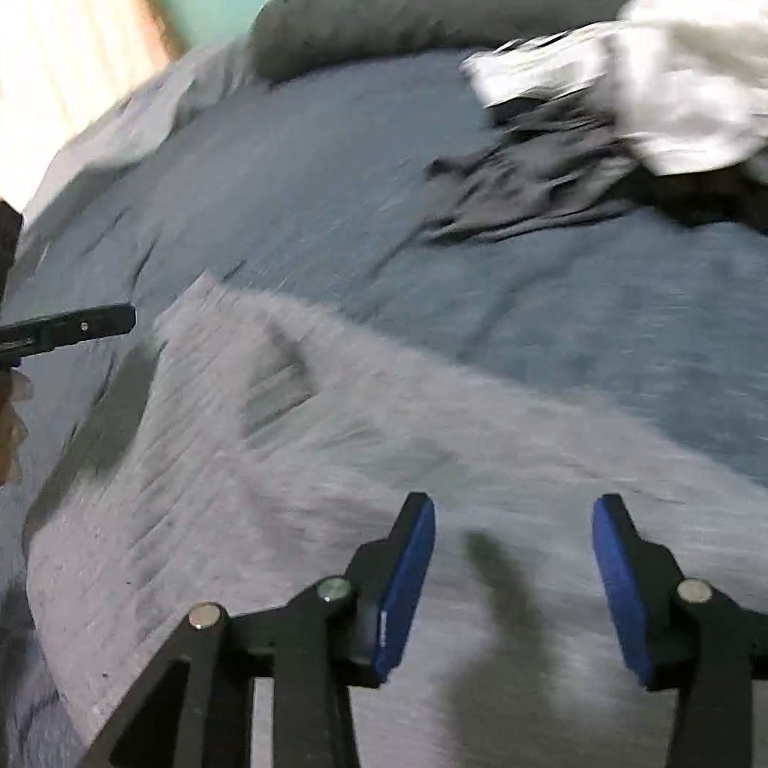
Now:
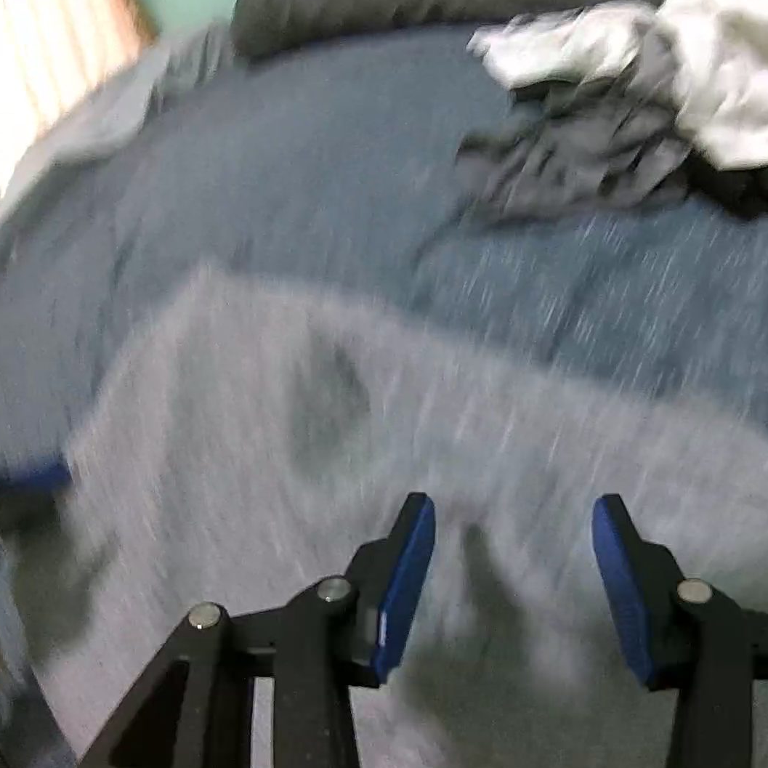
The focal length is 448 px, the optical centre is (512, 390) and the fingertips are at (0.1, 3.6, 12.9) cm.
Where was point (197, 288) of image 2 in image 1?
[197, 297]
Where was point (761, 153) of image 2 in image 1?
[703, 160]
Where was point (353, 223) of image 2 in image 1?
[330, 239]
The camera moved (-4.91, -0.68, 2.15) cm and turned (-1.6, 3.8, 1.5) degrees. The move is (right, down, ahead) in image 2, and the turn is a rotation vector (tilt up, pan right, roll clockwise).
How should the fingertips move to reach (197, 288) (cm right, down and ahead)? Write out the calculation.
Same point in image 1: (197, 297)
Lens distortion: too large to triangulate
Depth by eye ≈ 20.3 cm
Right of the camera ≈ -17.9 cm
Down from the camera ≈ -5.8 cm
From the fingertips = (right, down, depth) - fingertips = (-17.9, -5.8, 20.3) - (0.1, 3.6, 12.9) = (-18.0, -9.4, 7.4) cm
Is that point where the fingertips would close? no
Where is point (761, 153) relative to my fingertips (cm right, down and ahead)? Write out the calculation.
Same point in image 1: (703, 160)
Lens distortion: too large to triangulate
Depth by eye ≈ 21.6 cm
Right of the camera ≈ 15.3 cm
Down from the camera ≈ -14.6 cm
From the fingertips = (right, down, depth) - fingertips = (15.3, -14.6, 21.6) - (0.1, 3.6, 12.9) = (15.2, -18.2, 8.7) cm
Is that point where the fingertips would close? no
